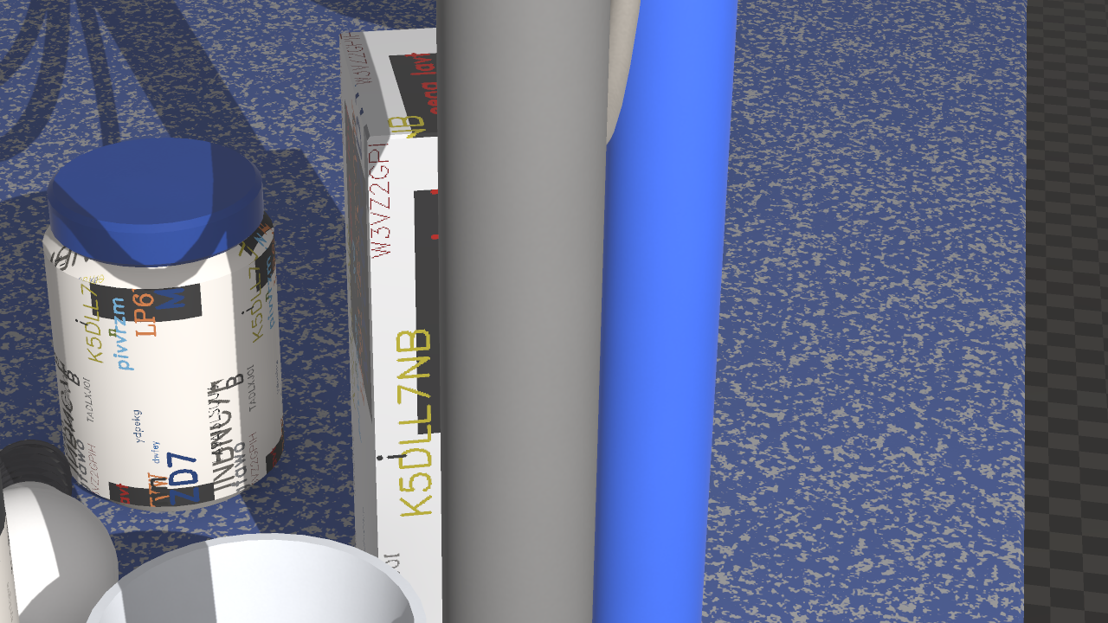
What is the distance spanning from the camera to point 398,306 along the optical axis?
572 millimetres

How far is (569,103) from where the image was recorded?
287 mm

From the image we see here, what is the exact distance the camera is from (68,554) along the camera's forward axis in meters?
0.655

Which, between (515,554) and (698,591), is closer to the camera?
(515,554)

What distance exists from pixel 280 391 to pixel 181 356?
0.054 metres

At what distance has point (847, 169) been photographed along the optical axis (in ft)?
3.259

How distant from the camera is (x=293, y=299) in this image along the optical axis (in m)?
0.881

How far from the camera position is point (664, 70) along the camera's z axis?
490mm

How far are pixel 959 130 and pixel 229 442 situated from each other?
0.430m

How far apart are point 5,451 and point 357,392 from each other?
143 mm

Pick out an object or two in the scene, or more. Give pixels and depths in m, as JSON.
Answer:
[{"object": "jar", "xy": [164, 323], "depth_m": 0.710}]

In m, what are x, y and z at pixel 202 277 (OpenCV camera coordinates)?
(-0.110, -0.011, 0.709)

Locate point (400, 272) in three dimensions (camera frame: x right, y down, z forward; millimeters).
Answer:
(-39, -10, 567)

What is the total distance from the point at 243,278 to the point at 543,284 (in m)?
0.433

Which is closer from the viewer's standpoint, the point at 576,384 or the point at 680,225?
the point at 576,384

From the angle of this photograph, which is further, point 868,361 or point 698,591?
point 868,361

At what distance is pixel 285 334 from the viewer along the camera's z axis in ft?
2.812

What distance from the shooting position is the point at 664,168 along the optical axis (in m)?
0.501
